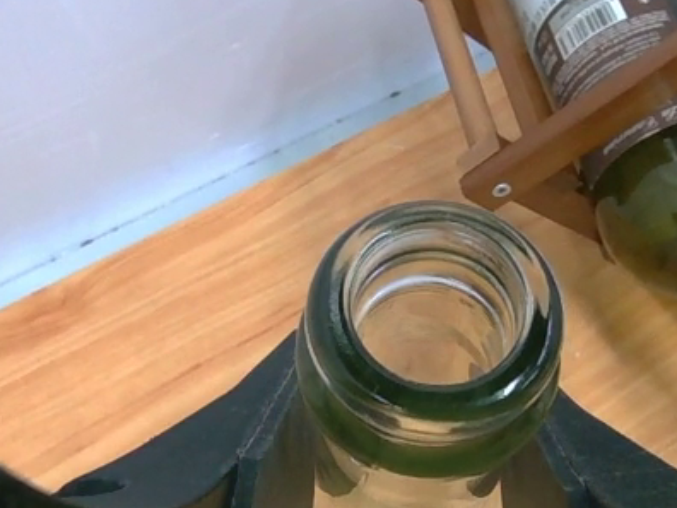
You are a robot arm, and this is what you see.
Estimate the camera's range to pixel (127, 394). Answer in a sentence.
Pixel (127, 394) sits 41.4 centimetres from the camera.
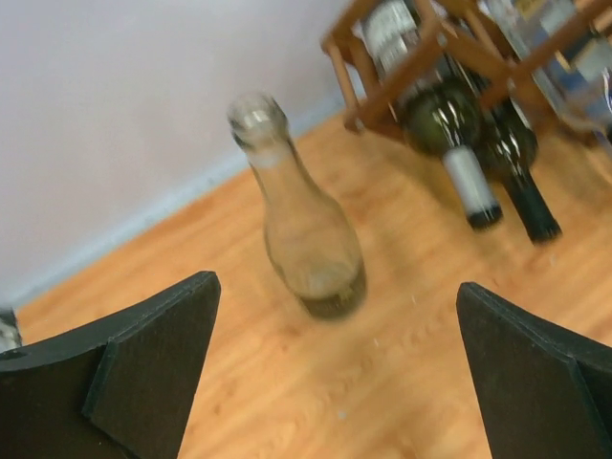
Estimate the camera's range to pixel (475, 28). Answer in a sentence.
Pixel (475, 28) sits 41.4 centimetres from the camera.
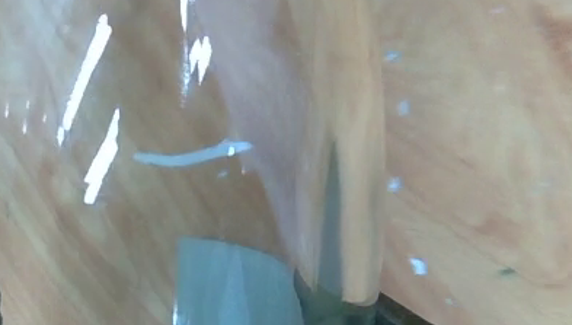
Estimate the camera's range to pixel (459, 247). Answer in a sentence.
Pixel (459, 247) sits 18.9 centimetres from the camera.
